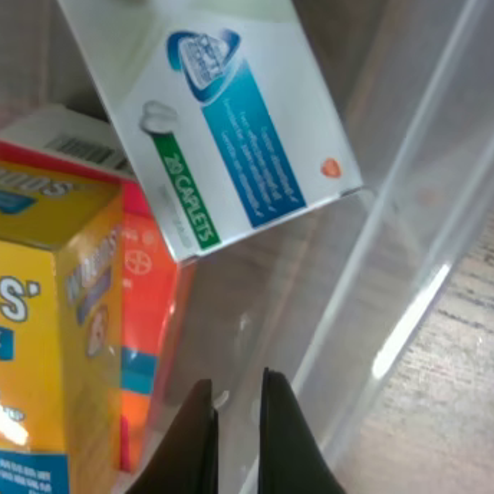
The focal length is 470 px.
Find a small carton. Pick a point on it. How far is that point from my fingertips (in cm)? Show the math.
Where the fingertips would meet: pixel (217, 405), depth ≈ 9.5 cm
Small carton: pixel (191, 40), depth ≈ 10.9 cm
Forward = object depth − fingertip depth = 10.9 − 9.5 = 1.4 cm
Right of the fingertips ≈ -0.6 cm
Down from the fingertips ≈ -8.0 cm
Distance = √(forward² + right² + down²) = √(1.4² + (-0.6)² + (-8.0)²) = 8.1 cm
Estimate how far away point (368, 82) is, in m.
0.153
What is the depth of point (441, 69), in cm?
14.7
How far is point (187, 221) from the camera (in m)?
0.118
